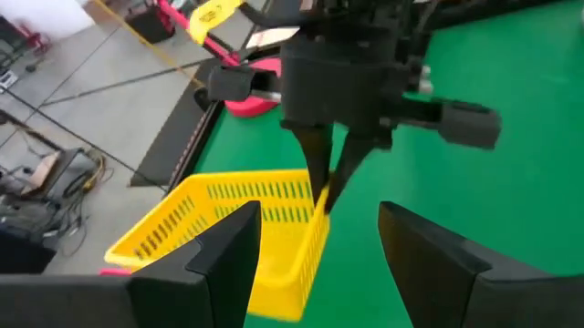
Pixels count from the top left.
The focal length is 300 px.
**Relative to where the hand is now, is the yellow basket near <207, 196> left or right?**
left

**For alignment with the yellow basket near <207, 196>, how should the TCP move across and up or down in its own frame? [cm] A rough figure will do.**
left 10cm, then down 8cm

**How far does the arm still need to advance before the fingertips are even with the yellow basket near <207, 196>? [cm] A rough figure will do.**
about 18cm

